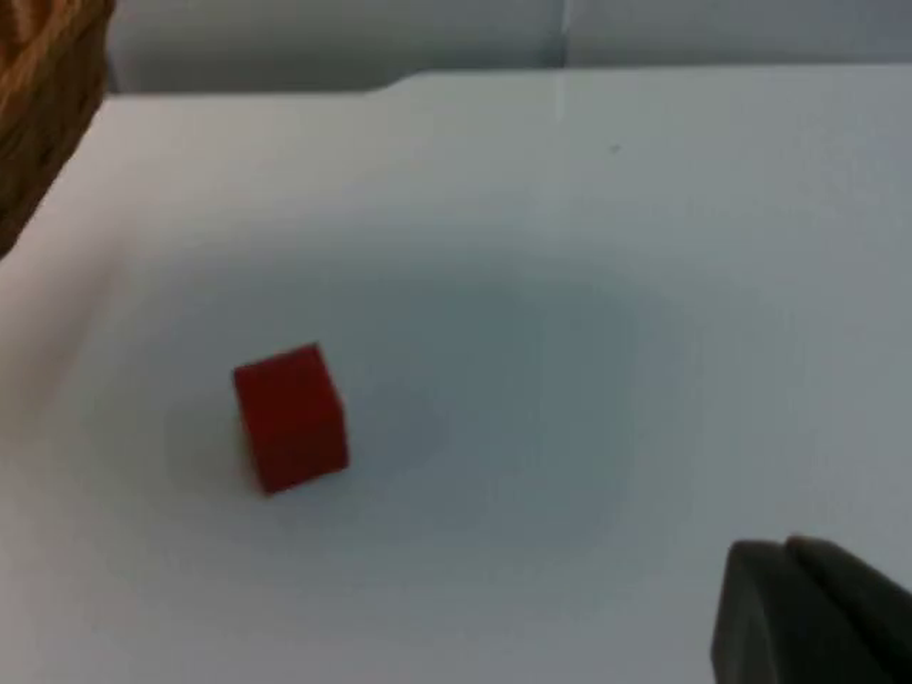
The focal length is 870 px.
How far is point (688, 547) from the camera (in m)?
0.45
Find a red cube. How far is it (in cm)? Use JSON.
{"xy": [292, 413], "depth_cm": 45.4}
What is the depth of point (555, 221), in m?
0.64
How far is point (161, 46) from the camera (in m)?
0.78
